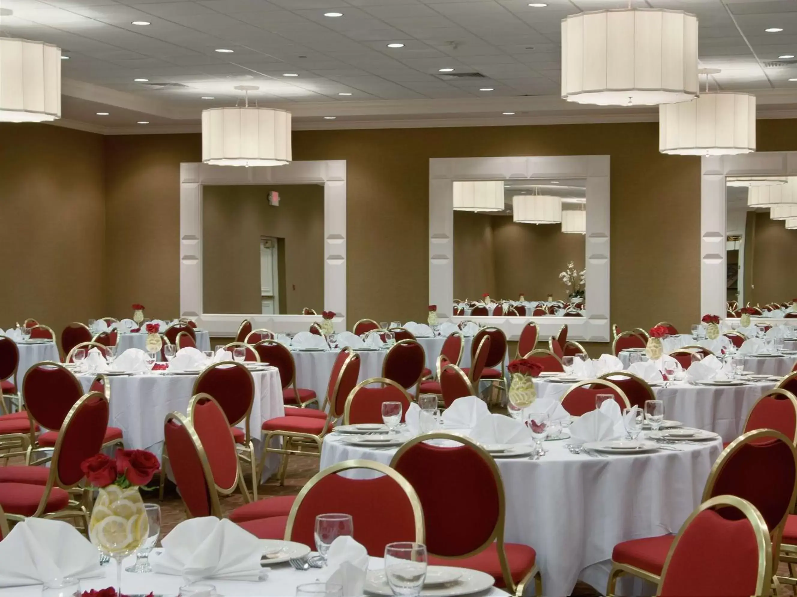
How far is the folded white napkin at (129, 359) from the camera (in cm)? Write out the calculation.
Edges: (111, 364), (151, 364)
Physical size ≈ 27.6 cm
Size in pixels = 151 - 111 = 40 px
Focal length ≈ 1100 px
Distance from the camera = focal length * physical size / size in pixels = 1100 * 27.6 / 40 = 759.0 cm
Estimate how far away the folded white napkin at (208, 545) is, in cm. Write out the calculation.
Edges: (151, 566), (265, 569)
Physical size ≈ 26.8 cm
Size in pixels = sqrt((265 - 151)^2 + (569 - 566)^2) = 114 px
Distance from the camera = focal length * physical size / size in pixels = 1100 * 26.8 / 114 = 258.6 cm
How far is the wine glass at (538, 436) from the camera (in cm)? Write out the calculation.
Edges: (541, 413), (537, 456)
Physical size ≈ 17.4 cm
Size in pixels = sqrt((541 - 537)^2 + (456 - 413)^2) = 43 px
Distance from the camera = focal length * physical size / size in pixels = 1100 * 17.4 / 43 = 445.1 cm
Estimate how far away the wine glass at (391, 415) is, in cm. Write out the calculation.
Edges: (392, 401), (392, 432)
Physical size ≈ 13.3 cm
Size in pixels = 432 - 401 = 31 px
Distance from the camera = focal length * physical size / size in pixels = 1100 * 13.3 / 31 = 471.9 cm
